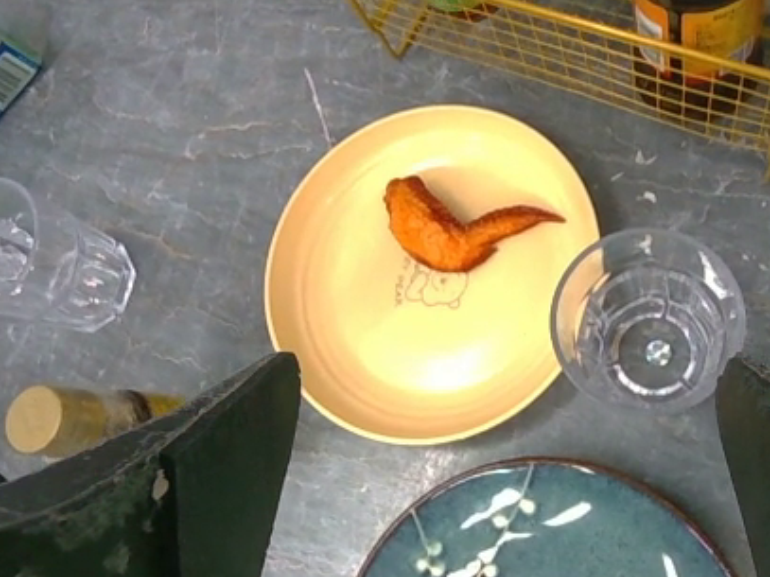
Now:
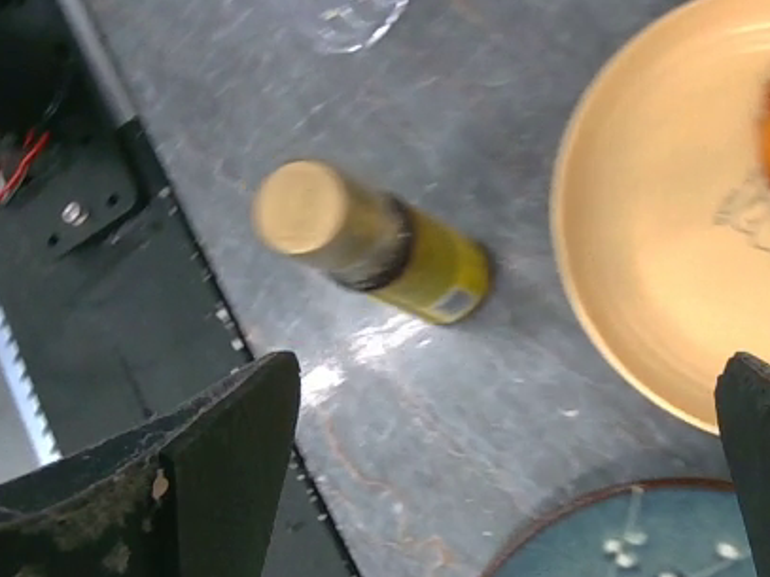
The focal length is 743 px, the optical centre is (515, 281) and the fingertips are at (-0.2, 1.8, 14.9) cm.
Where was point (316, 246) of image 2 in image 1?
[52, 437]
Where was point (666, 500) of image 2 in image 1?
[438, 507]
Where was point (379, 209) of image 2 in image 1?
[105, 398]
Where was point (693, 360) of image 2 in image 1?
[423, 403]
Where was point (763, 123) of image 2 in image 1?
[391, 225]
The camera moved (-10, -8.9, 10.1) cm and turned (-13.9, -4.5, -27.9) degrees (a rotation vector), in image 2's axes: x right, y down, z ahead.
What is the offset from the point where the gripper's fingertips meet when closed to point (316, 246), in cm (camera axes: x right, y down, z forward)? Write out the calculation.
Same point in image 1: (52, 437)
Lens distortion: small
Without the rotation = (52, 437) rotated by (13.9, 4.5, 27.9) degrees = (146, 46)
Shift in y = 46 - 246 = -200 px
Pixels from centre = 46 - 281 = -235 px
Depth = (focal length × move down - pixels from centre × move ahead) / shift = (743 × (-8.9) - (-235) × 10.1) / (-200) = (-6612.7 - (-2373.5)) / (-200) = -4239.2 / (-200) = 21.2 cm
Right of the camera = (x - centre x) × depth / focal length = (316 - 515) × 21.2 / 743 = -5.7 cm
Down from the camera = (y - centre y) × depth / focal length = (246 - 281) × 21.2 / 743 = -1.0 cm
Offset = (right, down, depth) - fingertips = (-5.7, -1.0, 21.2) - (-0.2, 1.8, 14.9) = (-5.5, -2.8, 6.3) cm
Between the fingers? no
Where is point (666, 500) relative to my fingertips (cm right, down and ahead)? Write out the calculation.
Same point in image 1: (438, 507)
Lens distortion: small
Without the rotation = (438, 507) rotated by (13.9, 4.5, 27.9) degrees = (446, 281)
Shift in x = 446 - 666 = -220 px
Pixels from centre = 446 - 515 = -69 px
Depth = (focal length × move right - pixels from centre × move ahead) / shift = (743 × (-10) - (-69) × 10.1) / (-220) = (-7430 - (-696.9)) / (-220) = -6733.1 / (-220) = 30.6 cm
Right of the camera = (x - centre x) × depth / focal length = (666 - 515) × 30.6 / 743 = 6.2 cm
Down from the camera = (y - centre y) × depth / focal length = (500 - 281) × 30.6 / 743 = 9.0 cm
Offset = (right, down, depth) - fingertips = (6.2, 9.0, 30.6) - (-0.2, 1.8, 14.9) = (6.4, 7.2, 15.7) cm
Between the fingers? no
